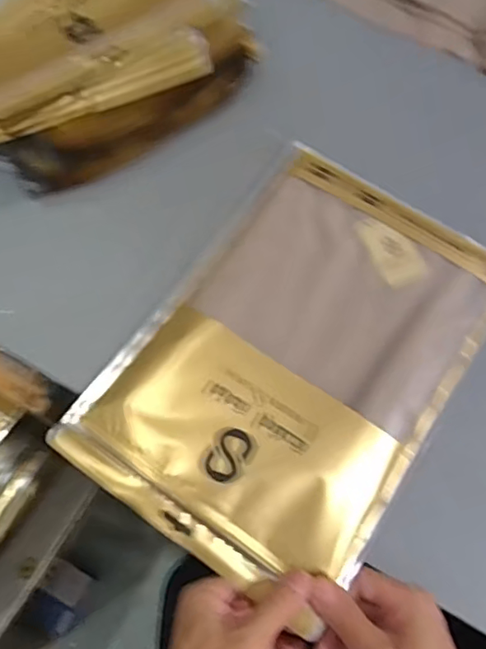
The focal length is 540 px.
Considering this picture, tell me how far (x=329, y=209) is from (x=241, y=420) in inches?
8.47

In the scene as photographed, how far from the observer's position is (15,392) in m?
0.46

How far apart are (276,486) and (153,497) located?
3.61 inches

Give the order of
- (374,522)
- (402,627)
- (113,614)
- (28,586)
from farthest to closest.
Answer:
(113,614)
(28,586)
(374,522)
(402,627)

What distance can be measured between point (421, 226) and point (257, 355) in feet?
0.65

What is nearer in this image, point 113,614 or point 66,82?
point 66,82

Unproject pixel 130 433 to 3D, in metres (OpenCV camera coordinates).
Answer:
(-0.088, 0.085, 0.418)

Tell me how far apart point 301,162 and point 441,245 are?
0.15m

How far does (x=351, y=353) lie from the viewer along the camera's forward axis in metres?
0.45

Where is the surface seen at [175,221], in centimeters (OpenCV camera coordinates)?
(-6.3, -9.7, 50.7)

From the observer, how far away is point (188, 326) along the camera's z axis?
45.5cm

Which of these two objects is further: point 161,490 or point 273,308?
point 273,308

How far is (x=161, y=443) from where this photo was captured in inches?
16.23

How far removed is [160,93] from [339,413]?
13.01 inches

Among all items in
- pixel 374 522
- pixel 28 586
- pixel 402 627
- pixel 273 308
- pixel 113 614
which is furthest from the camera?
pixel 113 614

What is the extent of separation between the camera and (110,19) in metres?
0.52

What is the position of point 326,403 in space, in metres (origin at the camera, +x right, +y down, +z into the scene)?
(0.066, 0.062, 0.427)

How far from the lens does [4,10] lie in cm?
53.2

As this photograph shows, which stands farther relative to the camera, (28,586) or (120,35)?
(28,586)

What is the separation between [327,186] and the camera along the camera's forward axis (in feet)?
1.69

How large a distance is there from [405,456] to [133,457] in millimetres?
211

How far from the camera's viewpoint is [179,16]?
1.648ft

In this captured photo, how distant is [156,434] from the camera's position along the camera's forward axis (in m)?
0.42
